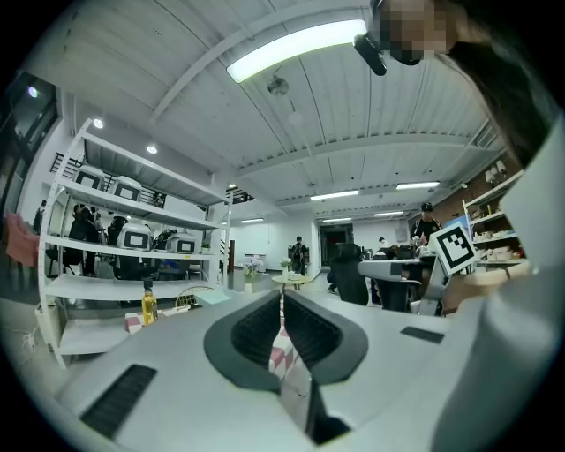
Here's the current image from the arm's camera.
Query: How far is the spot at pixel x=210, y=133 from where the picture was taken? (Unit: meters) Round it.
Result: 1.79
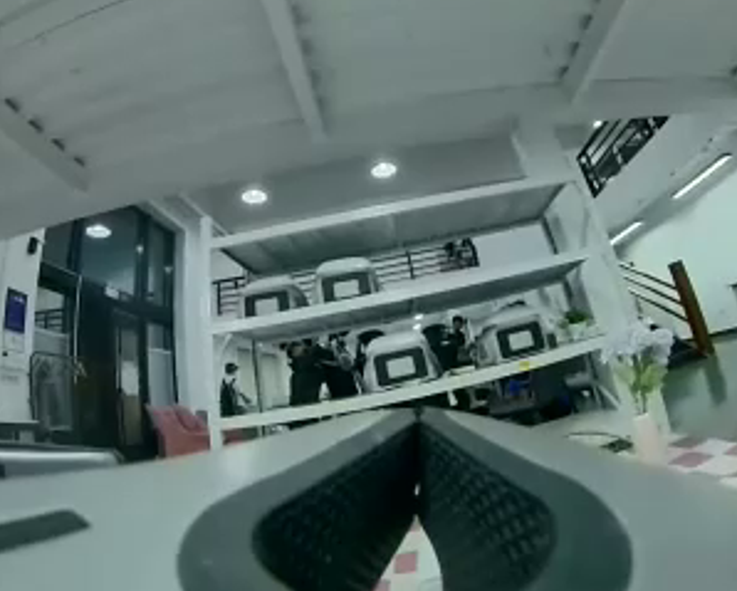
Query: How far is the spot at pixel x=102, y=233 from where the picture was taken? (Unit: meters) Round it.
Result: 5.37
